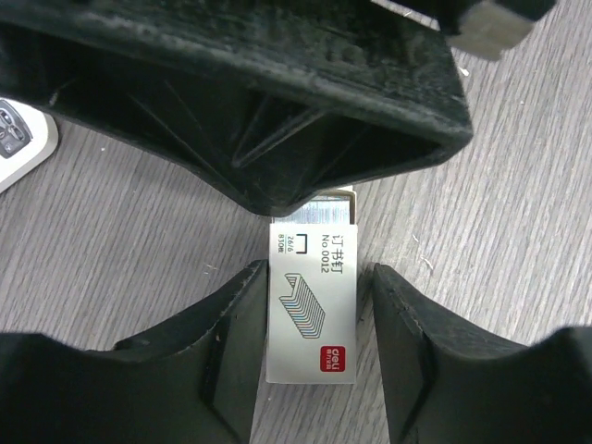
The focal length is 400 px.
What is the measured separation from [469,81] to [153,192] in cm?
13.2

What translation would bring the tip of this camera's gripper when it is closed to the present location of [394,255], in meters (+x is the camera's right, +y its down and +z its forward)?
(0.029, -0.006, 0.002)

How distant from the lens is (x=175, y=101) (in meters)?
0.075

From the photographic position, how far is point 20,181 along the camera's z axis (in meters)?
0.163

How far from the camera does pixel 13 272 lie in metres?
0.160

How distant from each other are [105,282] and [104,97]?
10.7 cm

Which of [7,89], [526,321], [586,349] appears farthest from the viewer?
[526,321]

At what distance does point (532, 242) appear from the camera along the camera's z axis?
148 mm

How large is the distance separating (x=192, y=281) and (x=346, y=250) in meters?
0.061

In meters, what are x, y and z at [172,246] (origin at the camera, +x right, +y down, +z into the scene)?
(-0.047, 0.009, 0.157)

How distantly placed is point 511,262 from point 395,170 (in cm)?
10.1

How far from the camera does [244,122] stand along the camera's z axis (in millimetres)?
82

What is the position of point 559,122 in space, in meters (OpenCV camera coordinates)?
(0.105, -0.040, 0.151)

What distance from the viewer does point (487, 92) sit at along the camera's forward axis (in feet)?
0.504

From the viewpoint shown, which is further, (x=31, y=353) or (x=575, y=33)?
(x=575, y=33)

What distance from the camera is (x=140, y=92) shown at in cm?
7.2

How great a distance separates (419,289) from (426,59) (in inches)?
4.31

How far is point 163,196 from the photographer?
15.8cm

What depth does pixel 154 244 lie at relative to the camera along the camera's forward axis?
0.157 metres

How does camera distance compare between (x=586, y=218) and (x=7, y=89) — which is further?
(x=586, y=218)

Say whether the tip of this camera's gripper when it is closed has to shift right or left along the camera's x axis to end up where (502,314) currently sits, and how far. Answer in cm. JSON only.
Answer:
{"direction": "right", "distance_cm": 7.0}

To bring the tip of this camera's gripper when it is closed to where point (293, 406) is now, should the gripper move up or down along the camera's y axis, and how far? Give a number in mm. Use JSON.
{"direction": "down", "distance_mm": 50}

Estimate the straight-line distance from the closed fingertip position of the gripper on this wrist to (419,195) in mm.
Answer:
49

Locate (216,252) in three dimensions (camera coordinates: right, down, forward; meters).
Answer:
(-0.030, 0.012, 0.155)

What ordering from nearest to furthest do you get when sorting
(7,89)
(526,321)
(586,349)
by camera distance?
(586,349) < (7,89) < (526,321)

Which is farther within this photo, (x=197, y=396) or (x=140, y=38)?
(x=197, y=396)

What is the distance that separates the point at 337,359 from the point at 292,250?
40 millimetres
